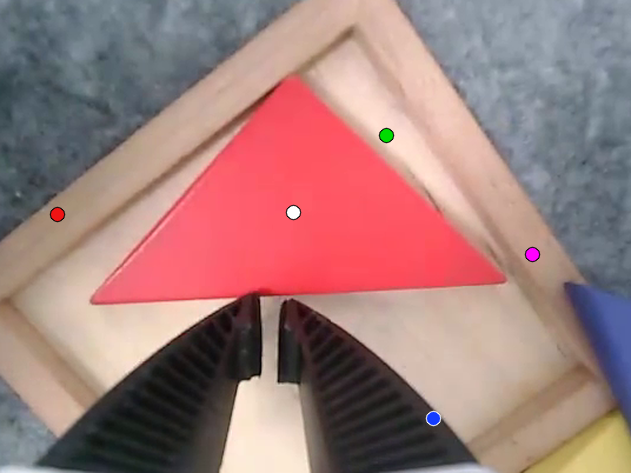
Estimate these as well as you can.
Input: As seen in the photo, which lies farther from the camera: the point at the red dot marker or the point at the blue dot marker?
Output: the point at the red dot marker
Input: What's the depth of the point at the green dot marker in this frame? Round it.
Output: 13 centimetres
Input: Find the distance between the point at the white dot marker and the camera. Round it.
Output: 12 centimetres
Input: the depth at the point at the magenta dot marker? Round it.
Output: 13 centimetres
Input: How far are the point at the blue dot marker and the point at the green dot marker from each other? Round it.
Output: 6 centimetres
